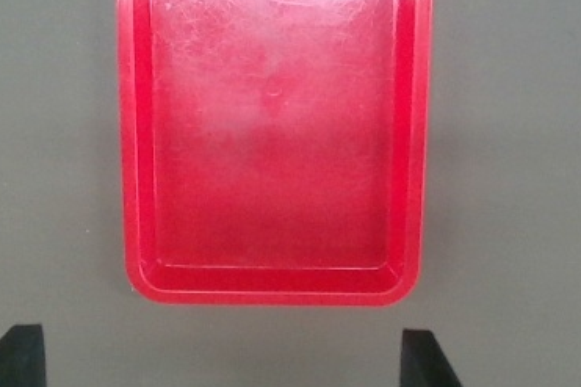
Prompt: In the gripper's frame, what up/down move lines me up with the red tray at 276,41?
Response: Up: 8.7 cm

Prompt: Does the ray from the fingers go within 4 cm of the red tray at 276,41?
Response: Nope

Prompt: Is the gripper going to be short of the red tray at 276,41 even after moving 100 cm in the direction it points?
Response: Nope

